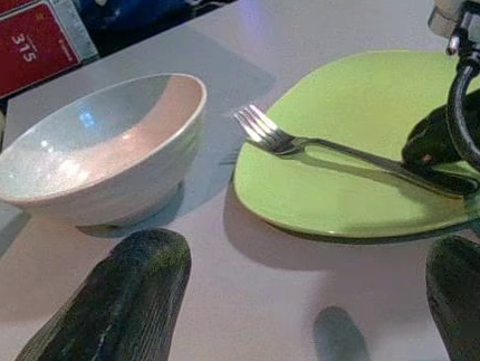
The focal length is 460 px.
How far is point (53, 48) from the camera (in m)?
0.712
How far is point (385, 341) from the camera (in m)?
0.206
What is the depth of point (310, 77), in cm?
39.1
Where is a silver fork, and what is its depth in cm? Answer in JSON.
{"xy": [264, 132], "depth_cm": 34.7}
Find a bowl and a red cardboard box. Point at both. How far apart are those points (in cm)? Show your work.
Bowl: pixel (103, 162), depth ≈ 36.4 cm
Red cardboard box: pixel (21, 48), depth ≈ 69.4 cm
Gap across the image ≈ 32.7 cm
Depth gap = 69.4 - 36.4 = 33.0 cm
Distance = √(gap across the image² + depth gap²) = √(32.7² + 33.0²) = 46.5 cm
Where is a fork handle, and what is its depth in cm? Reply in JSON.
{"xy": [456, 186], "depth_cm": 25.5}
